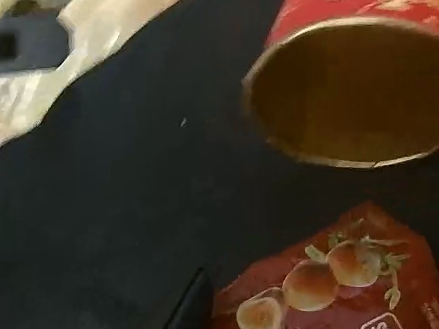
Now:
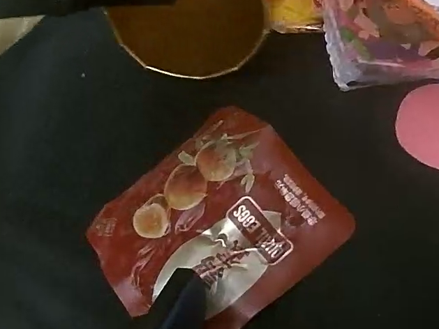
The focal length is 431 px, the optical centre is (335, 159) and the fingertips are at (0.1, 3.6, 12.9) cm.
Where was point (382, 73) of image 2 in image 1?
out of view
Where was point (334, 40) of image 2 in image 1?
out of view
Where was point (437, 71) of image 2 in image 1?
out of view
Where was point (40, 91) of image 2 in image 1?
[131, 135]
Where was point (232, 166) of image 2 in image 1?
[375, 274]
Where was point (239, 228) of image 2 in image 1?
out of view
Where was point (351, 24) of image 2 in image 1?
out of view
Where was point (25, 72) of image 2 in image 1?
[114, 104]
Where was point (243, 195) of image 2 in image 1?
[385, 311]
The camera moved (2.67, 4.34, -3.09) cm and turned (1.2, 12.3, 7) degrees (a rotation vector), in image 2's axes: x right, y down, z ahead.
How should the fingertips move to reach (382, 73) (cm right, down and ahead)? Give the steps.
In image 1: out of view, so can't triangulate
Estimated depth ~ 16.4 cm
Right of the camera = (x - centre x) * depth / focal length = (382 - 335) * 16.4 / 431 = 1.8 cm
Down from the camera = (y - centre y) * depth / focal length = (73 - 159) * 16.4 / 431 = -3.3 cm
From the fingertips = (right, down, depth) - fingertips = (1.8, -3.3, 16.4) - (0.1, 3.6, 12.9) = (1.7, -6.9, 3.5) cm
Between the fingers? no
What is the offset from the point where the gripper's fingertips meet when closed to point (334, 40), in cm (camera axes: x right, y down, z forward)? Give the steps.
In image 1: out of view, so can't triangulate
Estimated depth ~ 16.5 cm
Right of the camera ~ -0.1 cm
Down from the camera ~ -4.7 cm
From the fingertips = (right, down, depth) - fingertips = (-0.1, -4.7, 16.5) - (0.1, 3.6, 12.9) = (-0.2, -8.3, 3.6) cm
Between the fingers? no
